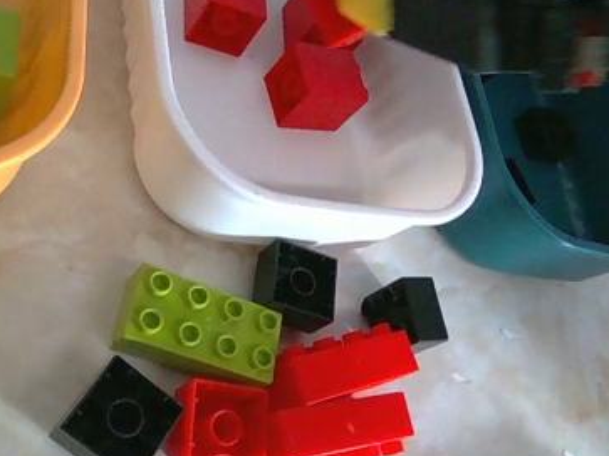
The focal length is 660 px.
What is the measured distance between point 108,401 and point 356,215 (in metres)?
0.116

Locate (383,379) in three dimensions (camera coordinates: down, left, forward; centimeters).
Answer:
(6.4, -3.3, 27.7)

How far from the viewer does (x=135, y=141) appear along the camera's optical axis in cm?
28.9

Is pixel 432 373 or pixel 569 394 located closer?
pixel 432 373

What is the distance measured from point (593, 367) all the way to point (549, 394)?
1.92 inches

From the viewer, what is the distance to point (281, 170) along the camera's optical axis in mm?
335

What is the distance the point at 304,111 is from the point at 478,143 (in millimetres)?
87

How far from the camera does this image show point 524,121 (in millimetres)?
456

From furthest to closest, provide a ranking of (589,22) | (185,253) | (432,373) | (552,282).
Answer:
(552,282), (432,373), (185,253), (589,22)

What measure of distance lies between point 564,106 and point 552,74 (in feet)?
1.017

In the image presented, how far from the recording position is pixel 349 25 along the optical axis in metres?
0.256

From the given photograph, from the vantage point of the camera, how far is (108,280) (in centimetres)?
26.5

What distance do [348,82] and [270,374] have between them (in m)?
0.157

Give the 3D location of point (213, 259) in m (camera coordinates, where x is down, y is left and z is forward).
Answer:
(0.014, 0.041, 0.295)

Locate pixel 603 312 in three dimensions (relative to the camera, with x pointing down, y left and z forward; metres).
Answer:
(0.055, -0.193, 0.433)

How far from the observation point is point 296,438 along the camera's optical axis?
0.245 meters

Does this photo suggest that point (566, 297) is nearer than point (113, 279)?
No

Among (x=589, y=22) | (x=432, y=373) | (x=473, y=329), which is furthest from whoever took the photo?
(x=473, y=329)

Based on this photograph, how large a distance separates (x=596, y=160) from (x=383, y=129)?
0.176 m

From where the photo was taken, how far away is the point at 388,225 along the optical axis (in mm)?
286

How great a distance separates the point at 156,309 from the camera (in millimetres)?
249

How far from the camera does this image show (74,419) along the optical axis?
0.216 m

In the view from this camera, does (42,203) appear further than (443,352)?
No
